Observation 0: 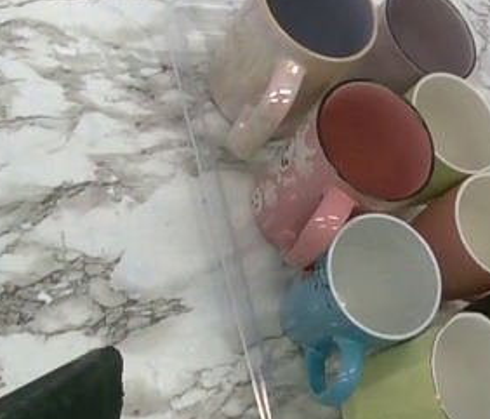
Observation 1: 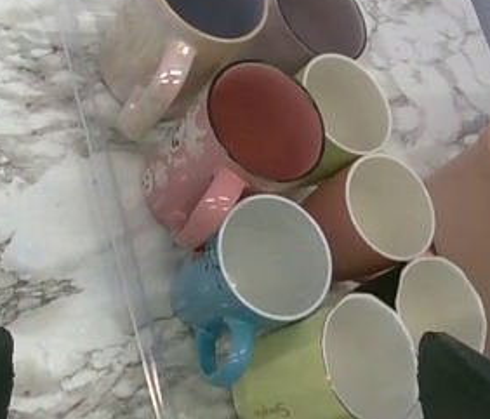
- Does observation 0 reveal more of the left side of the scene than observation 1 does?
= yes
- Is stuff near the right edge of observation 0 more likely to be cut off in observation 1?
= no
